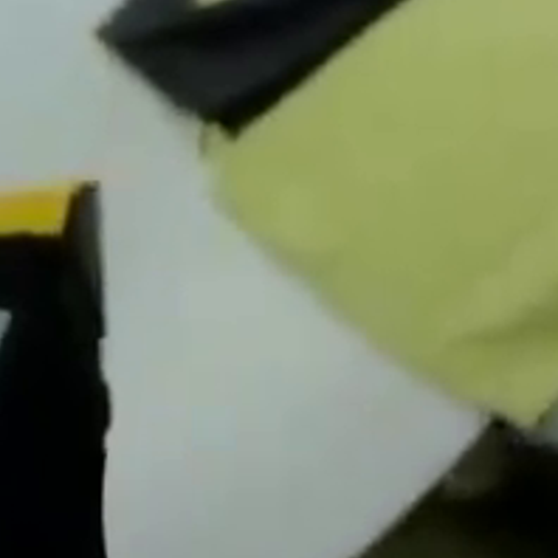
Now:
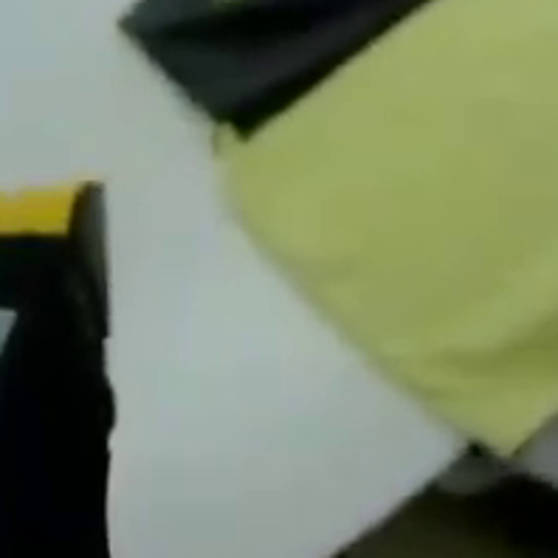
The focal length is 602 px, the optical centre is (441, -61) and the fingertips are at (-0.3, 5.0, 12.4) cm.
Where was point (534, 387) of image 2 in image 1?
[549, 356]
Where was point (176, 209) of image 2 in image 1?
[165, 208]
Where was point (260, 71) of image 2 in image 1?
[242, 73]
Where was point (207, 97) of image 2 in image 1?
[191, 100]
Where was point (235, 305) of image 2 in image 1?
[233, 299]
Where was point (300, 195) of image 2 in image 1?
[291, 189]
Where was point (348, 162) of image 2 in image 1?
[337, 155]
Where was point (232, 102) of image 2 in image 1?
[217, 103]
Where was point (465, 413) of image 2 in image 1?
[483, 388]
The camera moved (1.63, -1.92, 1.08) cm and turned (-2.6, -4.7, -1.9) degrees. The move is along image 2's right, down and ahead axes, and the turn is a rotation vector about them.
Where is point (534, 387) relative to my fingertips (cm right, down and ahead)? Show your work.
Same point in image 1: (549, 356)
Lens distortion: too large to triangulate
Estimated depth ≈ 21.1 cm
Right of the camera ≈ 4.1 cm
Down from the camera ≈ 20.0 cm
Offset = (right, down, depth) − fingertips = (4.1, 20.0, 21.1) − (-0.3, 5.0, 12.4) = (4.4, 15.0, 8.7) cm
If I closed now, would that point be between the fingertips? no
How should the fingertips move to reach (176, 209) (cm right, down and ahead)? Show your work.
Same point in image 1: (165, 208)
Lens distortion: significant, but it mostly cancels in the depth
Corrected for the turn = (165, 208) rotated by (2.6, 4.7, 1.9) degrees = (219, 160)
Disparity in y = 160 − 209 = -49 px
Pixels from centre = 160 − (-61) = 221 px
Depth = (focal length × move down − pixels from centre × move ahead) / disparity = (602 × (-1.92) − 221 × 1.08) / (-49) = (-1155.84 − 238.68) / (-49) = -1394.52 / (-49) = 28.5 cm
Right of the camera ≈ -14.6 cm
Down from the camera ≈ 14.9 cm
Offset = (right, down, depth) − fingertips = (-14.6, 14.9, 28.5) − (-0.3, 5.0, 12.4) = (-14.3, 9.9, 16.1) cm
If I closed now, would that point be between the fingertips? no
